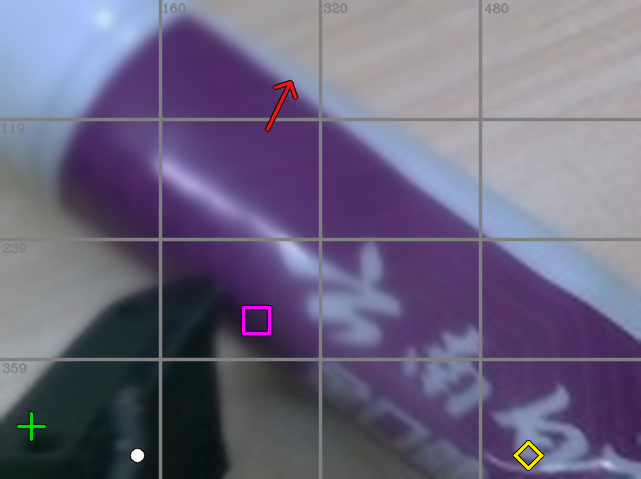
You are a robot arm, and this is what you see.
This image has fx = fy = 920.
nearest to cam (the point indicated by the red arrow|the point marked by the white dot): the point marked by the white dot
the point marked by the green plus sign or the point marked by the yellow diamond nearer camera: the point marked by the green plus sign
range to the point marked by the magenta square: 9.1 centimeters
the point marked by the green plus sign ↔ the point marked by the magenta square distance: 2.9 centimeters
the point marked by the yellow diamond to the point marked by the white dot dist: 4.4 centimeters
